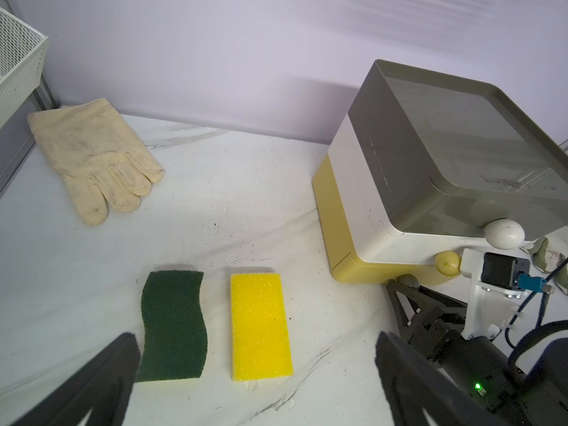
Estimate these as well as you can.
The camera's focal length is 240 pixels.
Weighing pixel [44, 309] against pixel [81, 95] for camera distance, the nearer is pixel [44, 309].
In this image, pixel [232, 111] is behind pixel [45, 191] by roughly 18.3 centimetres.
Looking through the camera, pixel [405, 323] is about 34.6 centimetres away.
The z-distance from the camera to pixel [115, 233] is 32.6 centimetres.
